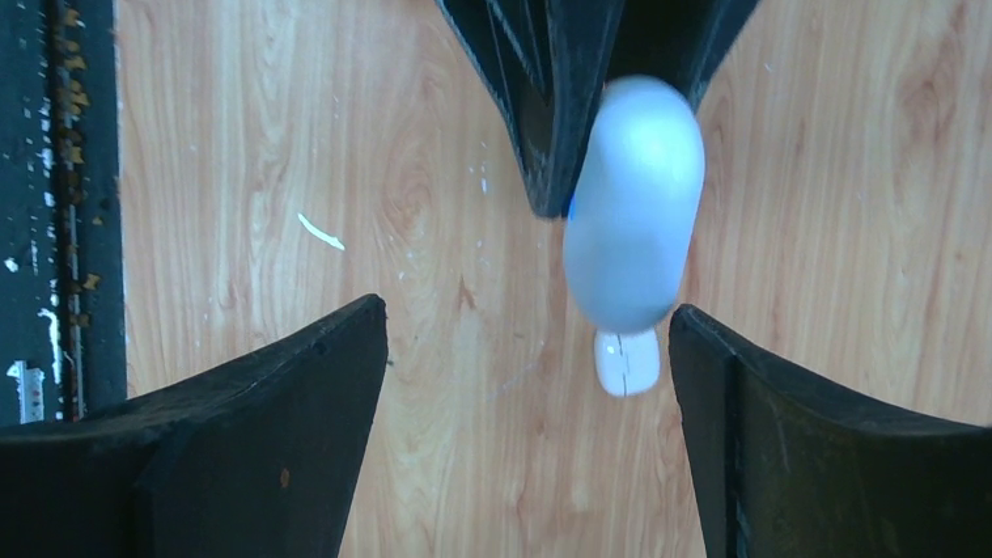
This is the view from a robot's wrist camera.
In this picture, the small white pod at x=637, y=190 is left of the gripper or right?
right
